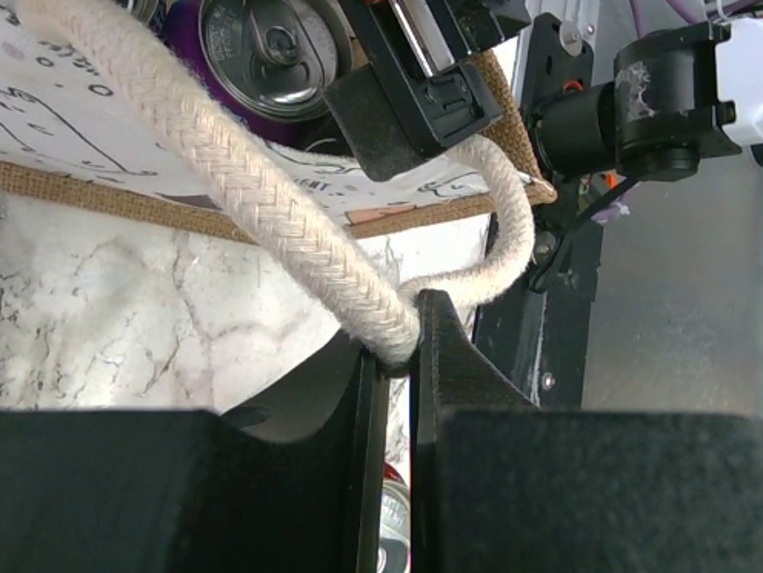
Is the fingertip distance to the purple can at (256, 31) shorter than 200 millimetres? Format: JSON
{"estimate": true}
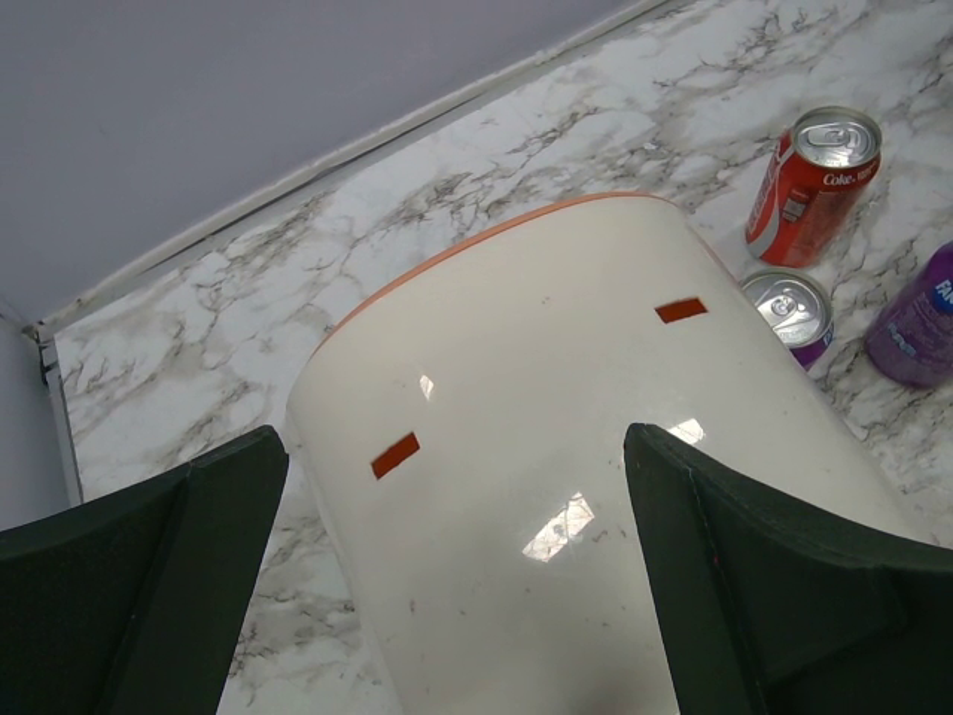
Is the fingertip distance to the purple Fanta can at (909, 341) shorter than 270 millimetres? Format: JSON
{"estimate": false}
